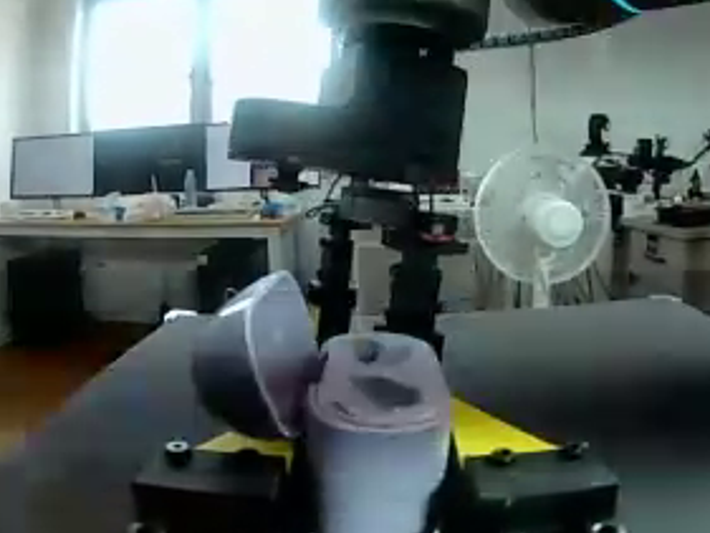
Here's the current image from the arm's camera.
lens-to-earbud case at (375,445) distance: 0.1 m
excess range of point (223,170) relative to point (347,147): 2.2 m
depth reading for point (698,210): 1.4 m
